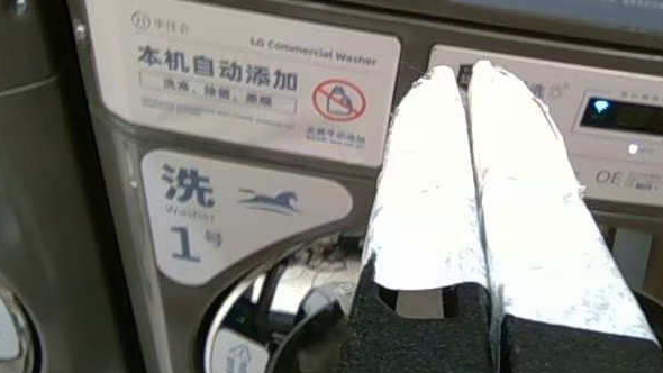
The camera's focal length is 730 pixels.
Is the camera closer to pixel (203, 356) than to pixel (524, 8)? No
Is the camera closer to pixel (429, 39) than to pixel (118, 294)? Yes
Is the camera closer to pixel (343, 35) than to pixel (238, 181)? Yes
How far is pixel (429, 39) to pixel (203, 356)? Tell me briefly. Approximately 413 mm.
